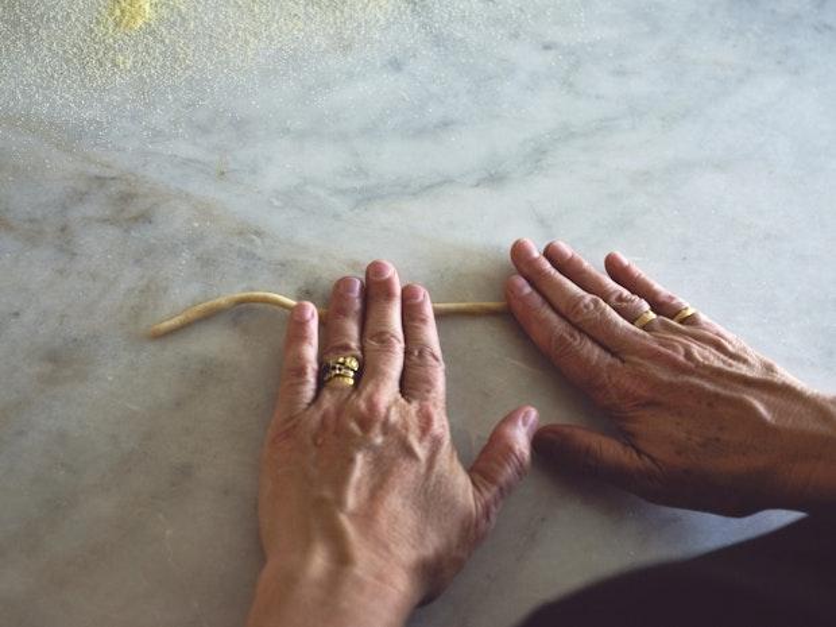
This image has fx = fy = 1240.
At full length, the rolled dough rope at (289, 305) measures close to 22.0 centimeters.
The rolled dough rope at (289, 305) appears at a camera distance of 76.5 centimeters.
